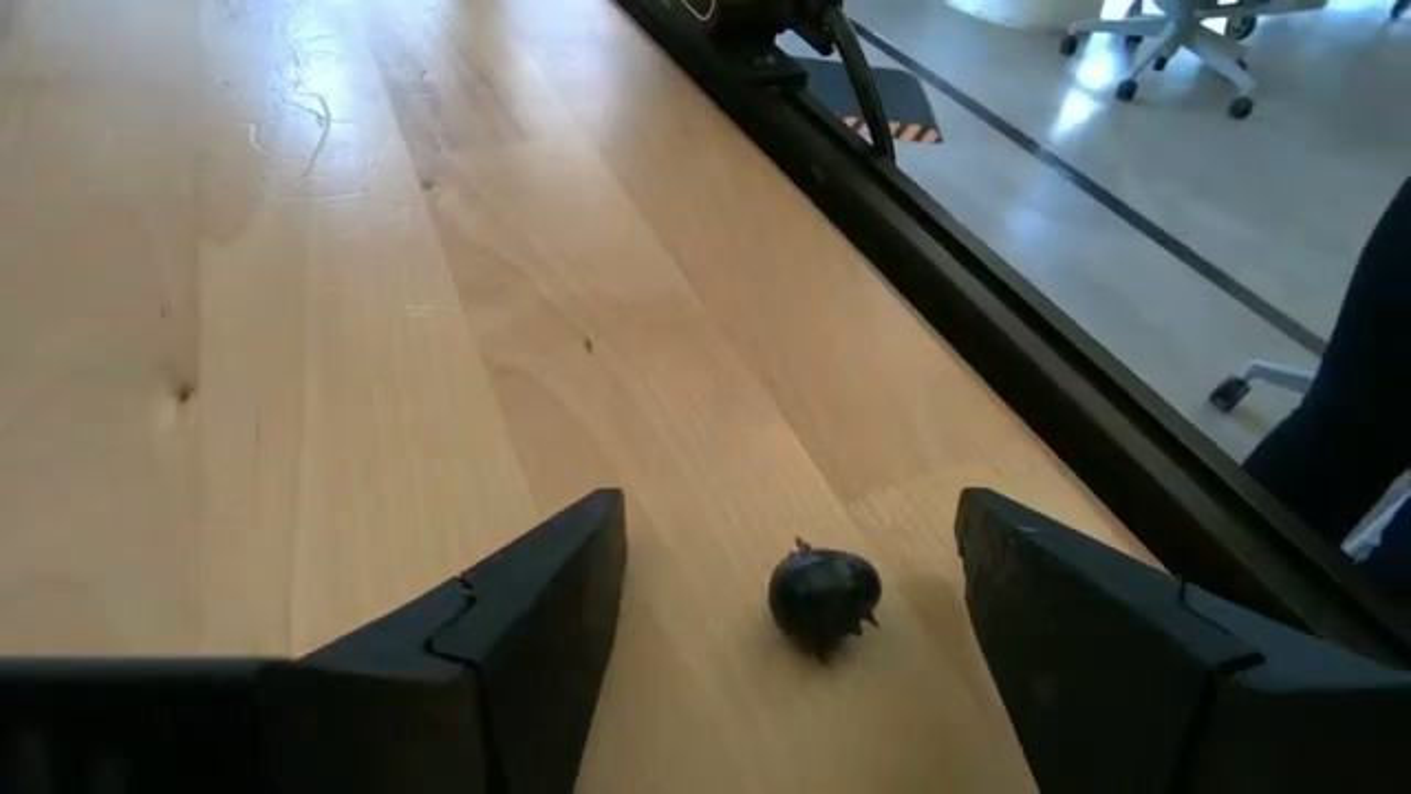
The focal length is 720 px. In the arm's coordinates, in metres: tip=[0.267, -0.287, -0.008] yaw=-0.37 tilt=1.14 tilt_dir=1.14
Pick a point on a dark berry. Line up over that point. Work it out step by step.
Dark berry: pixel (825, 598)
Where the gripper would land: (772, 546)
Error right in the image ≈ 0.005 m
Error up in the image ≈ -0.013 m
Image right, in the arm's axes = (cos(yaw), sin(yaw)) = (cos(-0.37), sin(-0.37)) = (0.932, -0.362)
Image up, in the arm's axes = (-sin(yaw), cos(yaw)) = (0.362, 0.932)
Move = error right · image right + error up · image up = 0.005 · (0.932, -0.362) + (-0.013) · (0.362, 0.932) = (0.000, -0.014) m
Target = tip + move = (0.267, -0.287) + (0.000, -0.014) = (0.267, -0.301) m
Distance to move = √(0.000² + (-0.014)²) = 0.014 m
Lined up to begin with (within 0.02 m)? 0.014 < 0.02, so yes
